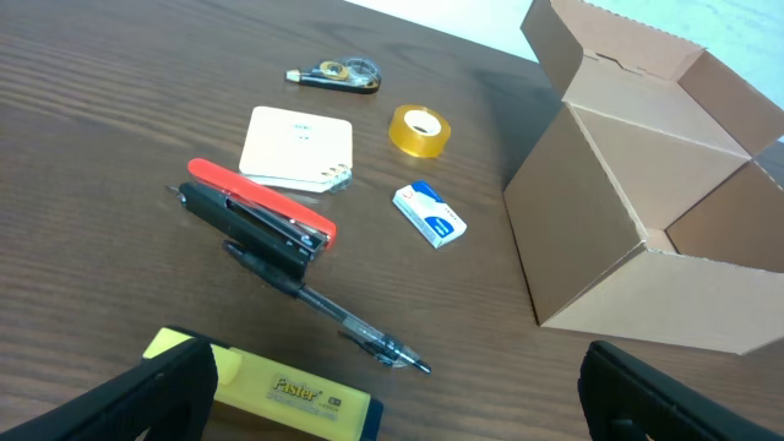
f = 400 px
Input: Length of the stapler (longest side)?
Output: The real-world length of the stapler comes to approximately 9.4 centimetres.
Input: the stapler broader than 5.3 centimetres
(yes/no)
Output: No.
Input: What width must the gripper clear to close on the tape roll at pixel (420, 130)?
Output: The tape roll at pixel (420, 130) measures 5.1 centimetres across.
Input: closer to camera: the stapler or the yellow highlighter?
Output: Of the yellow highlighter and the stapler, the one nearer the lens is the yellow highlighter.
